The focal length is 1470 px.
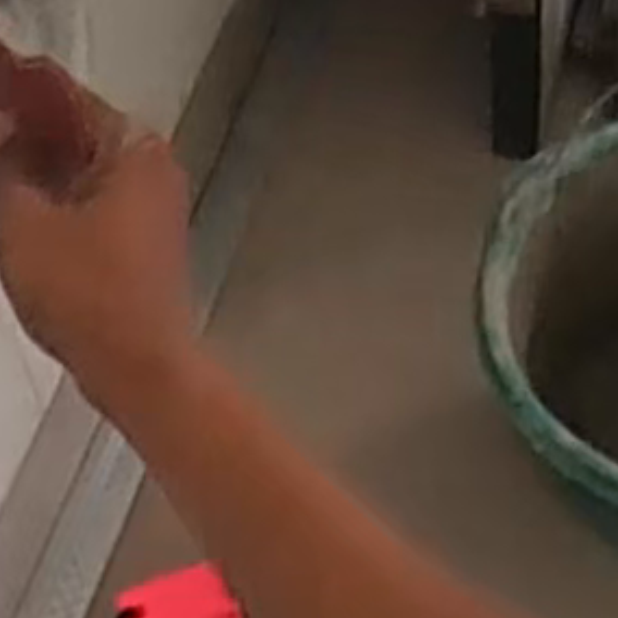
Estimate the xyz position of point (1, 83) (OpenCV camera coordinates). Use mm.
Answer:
(-116, -85, 548)

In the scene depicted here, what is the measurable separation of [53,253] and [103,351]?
0.126 feet

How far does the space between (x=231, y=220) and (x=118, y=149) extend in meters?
0.578

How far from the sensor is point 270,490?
17.98 inches

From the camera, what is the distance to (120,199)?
503 mm

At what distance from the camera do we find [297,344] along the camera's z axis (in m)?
1.095

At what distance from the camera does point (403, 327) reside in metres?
1.083

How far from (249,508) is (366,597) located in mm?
56

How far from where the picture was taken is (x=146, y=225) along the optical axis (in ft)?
1.639

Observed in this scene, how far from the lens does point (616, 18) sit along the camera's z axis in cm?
103.8

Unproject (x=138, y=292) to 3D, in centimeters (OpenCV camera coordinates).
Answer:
(-5.7, -0.6, 49.2)

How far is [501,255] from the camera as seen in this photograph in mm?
823

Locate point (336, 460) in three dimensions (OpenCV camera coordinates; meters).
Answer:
(0.020, 0.111, 1.090)

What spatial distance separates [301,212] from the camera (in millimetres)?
1092

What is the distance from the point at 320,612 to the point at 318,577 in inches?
0.40

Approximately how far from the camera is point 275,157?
3.569 feet
